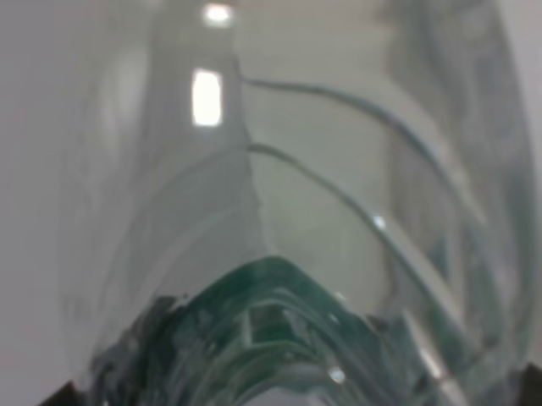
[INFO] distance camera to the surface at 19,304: 26 cm
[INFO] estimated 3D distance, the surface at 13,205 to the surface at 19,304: 5 cm
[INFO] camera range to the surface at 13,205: 26 cm
